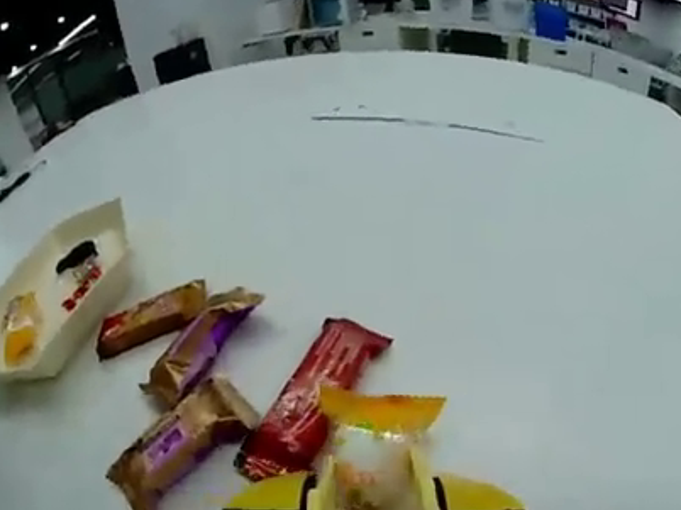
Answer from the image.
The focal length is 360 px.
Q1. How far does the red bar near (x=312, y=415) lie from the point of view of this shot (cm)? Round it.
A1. 14

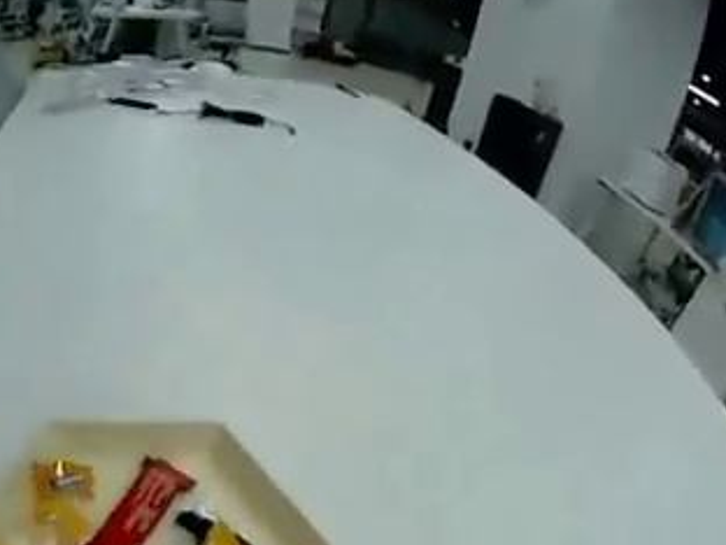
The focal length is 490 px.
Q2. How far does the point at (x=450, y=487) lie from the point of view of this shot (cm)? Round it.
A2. 36

